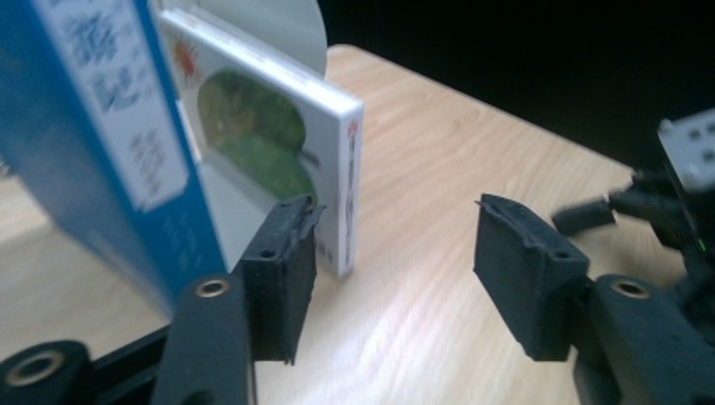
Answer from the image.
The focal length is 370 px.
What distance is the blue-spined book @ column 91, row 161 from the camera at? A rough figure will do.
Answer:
about 11 cm
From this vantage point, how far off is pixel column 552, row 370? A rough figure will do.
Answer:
about 22 cm
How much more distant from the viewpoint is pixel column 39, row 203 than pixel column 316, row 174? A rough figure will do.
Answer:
about 4 cm
